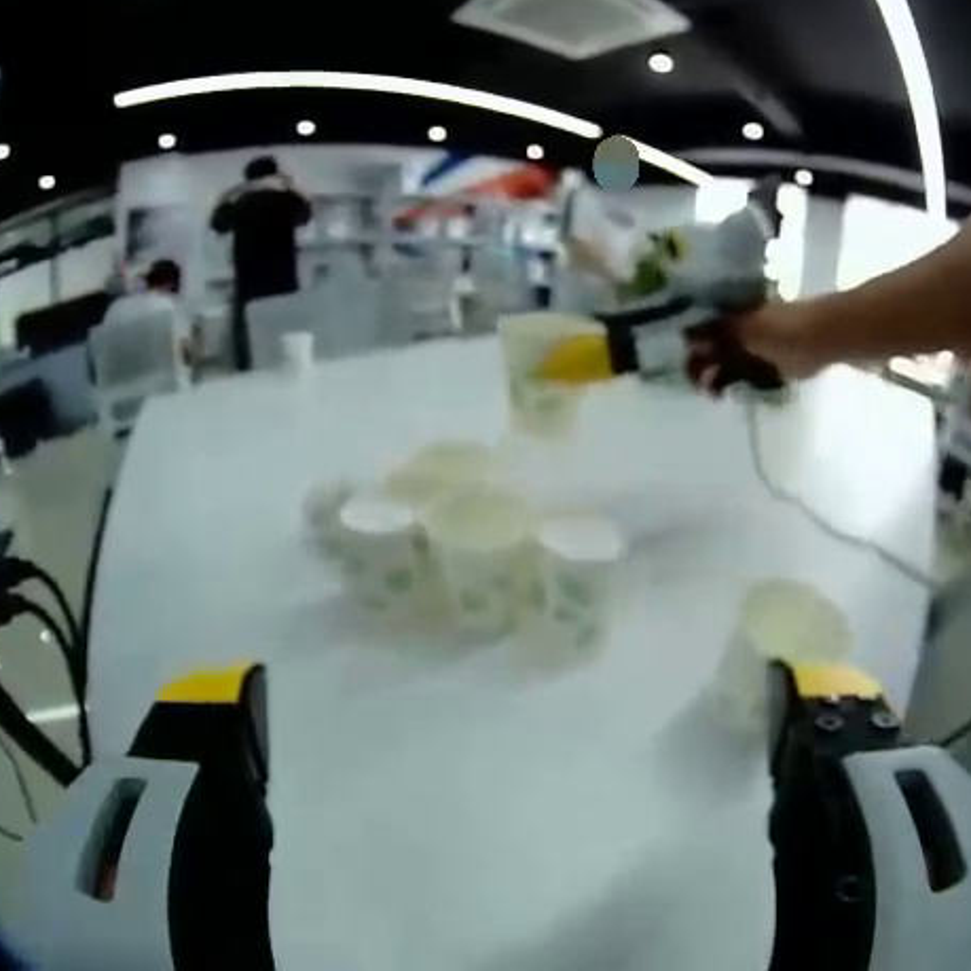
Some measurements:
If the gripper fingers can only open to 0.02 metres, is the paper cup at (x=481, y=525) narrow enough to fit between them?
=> No
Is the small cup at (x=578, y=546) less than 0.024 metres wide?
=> No
